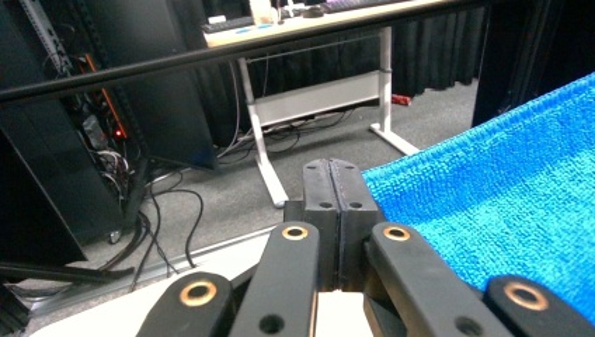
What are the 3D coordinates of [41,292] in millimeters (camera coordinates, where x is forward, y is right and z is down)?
(1088, -924, 445)

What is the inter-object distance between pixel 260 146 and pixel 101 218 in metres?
0.752

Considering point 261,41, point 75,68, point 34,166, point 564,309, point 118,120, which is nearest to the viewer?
point 564,309

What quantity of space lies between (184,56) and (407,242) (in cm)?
84.1

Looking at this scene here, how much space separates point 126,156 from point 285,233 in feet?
5.714

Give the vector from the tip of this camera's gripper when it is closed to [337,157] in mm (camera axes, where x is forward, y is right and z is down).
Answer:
(1561, 206, -68)

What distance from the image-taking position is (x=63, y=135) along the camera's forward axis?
3.410 feet

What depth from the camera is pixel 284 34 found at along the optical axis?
2.839 ft

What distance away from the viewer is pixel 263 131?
200.9 centimetres

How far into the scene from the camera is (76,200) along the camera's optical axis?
3.649 ft

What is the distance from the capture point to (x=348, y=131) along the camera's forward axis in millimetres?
1913

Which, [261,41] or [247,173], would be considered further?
[247,173]

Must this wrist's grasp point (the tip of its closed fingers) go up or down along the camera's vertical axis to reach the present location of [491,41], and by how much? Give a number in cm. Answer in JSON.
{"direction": "up", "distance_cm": 50.4}

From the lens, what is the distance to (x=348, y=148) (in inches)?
68.60

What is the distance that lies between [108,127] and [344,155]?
1.242 m

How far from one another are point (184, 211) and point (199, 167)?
22.4cm

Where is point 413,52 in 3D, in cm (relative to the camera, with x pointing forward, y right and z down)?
(210.1, 79.8, -80.6)

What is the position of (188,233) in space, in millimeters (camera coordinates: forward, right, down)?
(1329, -478, 283)

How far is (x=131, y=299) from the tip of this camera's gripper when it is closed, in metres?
0.304

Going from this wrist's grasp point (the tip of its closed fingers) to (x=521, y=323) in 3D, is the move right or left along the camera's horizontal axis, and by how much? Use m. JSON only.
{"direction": "right", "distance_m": 0.026}

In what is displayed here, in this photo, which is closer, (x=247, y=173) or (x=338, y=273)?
(x=338, y=273)

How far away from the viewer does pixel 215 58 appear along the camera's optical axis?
80.8 centimetres

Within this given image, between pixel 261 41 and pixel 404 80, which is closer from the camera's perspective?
pixel 261 41

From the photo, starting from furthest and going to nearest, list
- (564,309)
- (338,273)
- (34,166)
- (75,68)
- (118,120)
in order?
(118,120) → (75,68) → (34,166) → (338,273) → (564,309)

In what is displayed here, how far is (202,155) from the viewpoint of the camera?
145.6 cm

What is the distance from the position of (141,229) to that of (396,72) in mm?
1867

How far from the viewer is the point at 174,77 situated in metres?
1.276
